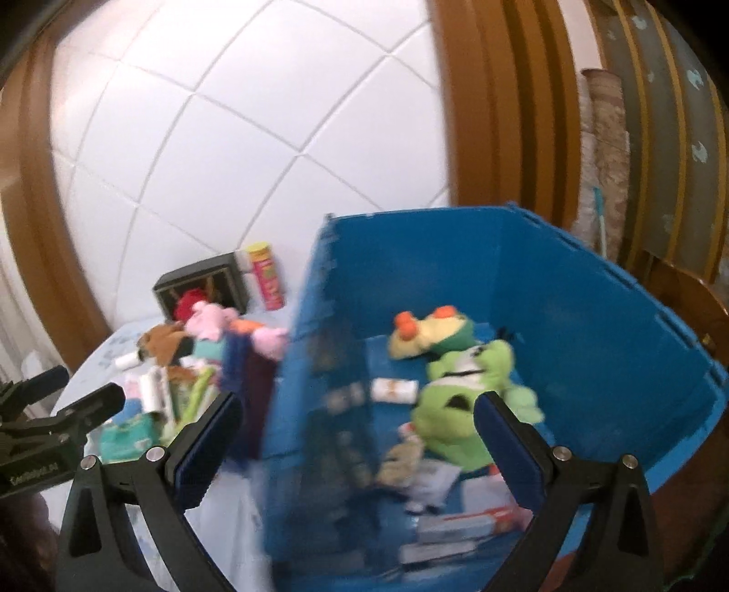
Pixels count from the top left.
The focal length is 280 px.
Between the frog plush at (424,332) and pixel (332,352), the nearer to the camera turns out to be pixel (332,352).
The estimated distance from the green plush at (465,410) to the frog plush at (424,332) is 223 mm.
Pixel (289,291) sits 940 mm from the camera.
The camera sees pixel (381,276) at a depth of 607 mm.
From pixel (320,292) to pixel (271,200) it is 640 mm.
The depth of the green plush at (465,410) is 352 mm.
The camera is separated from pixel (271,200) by 786 mm.
